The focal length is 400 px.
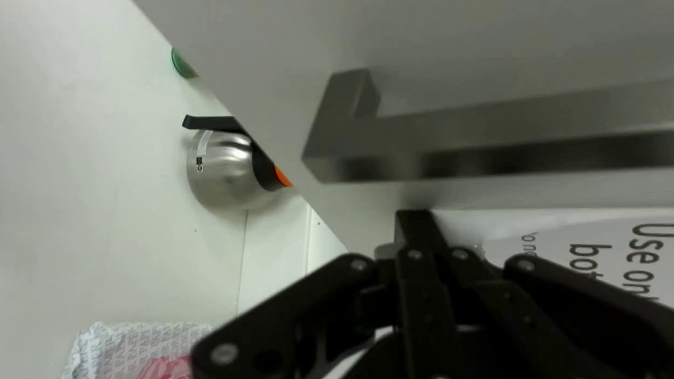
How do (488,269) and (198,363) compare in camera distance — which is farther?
(488,269)

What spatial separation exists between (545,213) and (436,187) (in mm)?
40

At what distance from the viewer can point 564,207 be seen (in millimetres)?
141

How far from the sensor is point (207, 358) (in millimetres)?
83

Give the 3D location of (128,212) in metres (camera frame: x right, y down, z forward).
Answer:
(-0.318, 0.036, 0.613)

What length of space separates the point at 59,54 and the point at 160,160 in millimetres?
202

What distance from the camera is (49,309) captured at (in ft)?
1.676

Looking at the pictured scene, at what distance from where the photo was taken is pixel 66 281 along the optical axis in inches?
20.84

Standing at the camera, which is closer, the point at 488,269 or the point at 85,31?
the point at 488,269

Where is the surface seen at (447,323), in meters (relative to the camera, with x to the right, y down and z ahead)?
(0.024, 0.030, 0.088)

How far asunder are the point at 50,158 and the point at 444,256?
1.856 ft

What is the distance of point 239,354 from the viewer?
0.085m

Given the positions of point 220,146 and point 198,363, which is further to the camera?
point 220,146

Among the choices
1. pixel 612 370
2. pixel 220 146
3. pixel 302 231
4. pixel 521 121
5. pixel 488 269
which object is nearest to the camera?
pixel 612 370

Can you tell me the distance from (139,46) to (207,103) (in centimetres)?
15.4

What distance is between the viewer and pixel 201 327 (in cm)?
68.6

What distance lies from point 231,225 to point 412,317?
75.8cm

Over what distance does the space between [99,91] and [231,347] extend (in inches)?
24.16

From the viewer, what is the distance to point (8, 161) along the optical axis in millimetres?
478

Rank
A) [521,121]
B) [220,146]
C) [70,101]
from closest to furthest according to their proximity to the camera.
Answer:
[521,121], [70,101], [220,146]

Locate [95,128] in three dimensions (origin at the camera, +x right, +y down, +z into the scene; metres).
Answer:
(-0.344, -0.087, 0.573)

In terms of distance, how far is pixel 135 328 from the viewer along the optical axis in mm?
585

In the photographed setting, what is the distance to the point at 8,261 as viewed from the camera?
47.4cm
